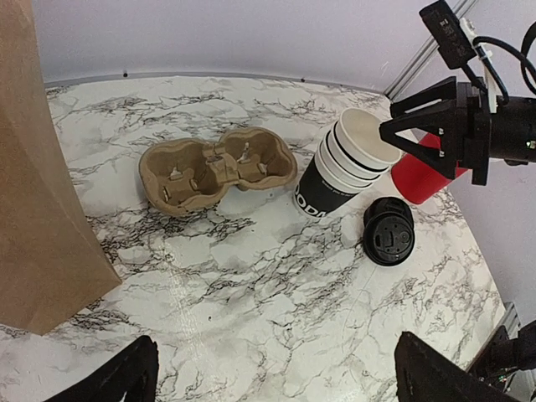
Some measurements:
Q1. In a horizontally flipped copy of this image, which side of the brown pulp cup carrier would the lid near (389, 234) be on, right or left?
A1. Left

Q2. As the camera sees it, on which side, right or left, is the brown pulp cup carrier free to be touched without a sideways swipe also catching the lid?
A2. Left

